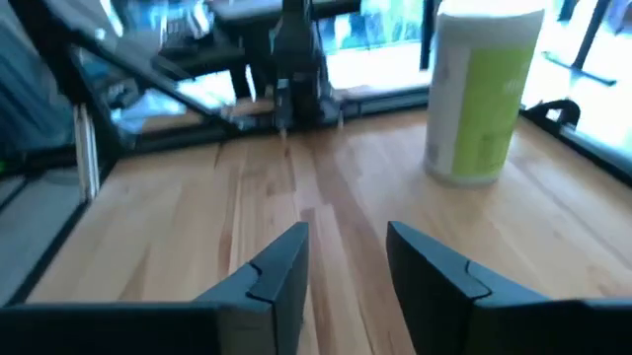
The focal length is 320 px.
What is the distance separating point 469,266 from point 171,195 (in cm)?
48.0

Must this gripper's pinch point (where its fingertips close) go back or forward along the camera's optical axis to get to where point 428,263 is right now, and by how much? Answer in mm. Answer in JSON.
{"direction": "back", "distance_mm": 36}

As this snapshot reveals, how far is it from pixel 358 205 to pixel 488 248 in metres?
0.157

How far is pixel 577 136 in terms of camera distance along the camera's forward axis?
18.36 inches

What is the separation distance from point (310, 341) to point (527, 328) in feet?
0.894

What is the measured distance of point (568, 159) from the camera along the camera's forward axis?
44.8 centimetres

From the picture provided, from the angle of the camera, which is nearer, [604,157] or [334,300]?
[334,300]

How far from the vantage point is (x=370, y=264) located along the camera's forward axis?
34.2 cm

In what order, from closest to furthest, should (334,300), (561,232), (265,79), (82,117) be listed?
(334,300)
(561,232)
(82,117)
(265,79)

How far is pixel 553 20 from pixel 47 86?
466.3 centimetres

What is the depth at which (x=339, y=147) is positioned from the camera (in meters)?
0.534

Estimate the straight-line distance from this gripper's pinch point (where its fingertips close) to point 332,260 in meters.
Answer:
0.253

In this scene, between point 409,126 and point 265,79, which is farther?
point 265,79

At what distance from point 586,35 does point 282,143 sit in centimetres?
316.4

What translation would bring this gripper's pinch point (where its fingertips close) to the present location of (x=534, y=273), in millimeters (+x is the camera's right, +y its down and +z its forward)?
(199, 78, 204)

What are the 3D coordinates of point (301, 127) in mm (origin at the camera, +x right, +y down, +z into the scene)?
(-38, -90, 589)

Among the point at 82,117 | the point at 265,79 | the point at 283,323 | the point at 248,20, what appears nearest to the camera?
the point at 283,323

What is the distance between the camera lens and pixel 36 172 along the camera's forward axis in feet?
1.859

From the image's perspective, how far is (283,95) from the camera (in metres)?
0.610

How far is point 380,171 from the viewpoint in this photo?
471 mm

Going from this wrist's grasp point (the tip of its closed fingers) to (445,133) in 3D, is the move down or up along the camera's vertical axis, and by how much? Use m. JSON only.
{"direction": "up", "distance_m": 0.072}

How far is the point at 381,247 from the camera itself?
359 mm

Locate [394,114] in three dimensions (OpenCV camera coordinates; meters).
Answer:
(0.136, -0.117, 0.605)

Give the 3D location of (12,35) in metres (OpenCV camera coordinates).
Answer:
(-2.120, -0.961, 2.162)

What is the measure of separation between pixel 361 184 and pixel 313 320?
20.6 centimetres

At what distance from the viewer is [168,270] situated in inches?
14.26
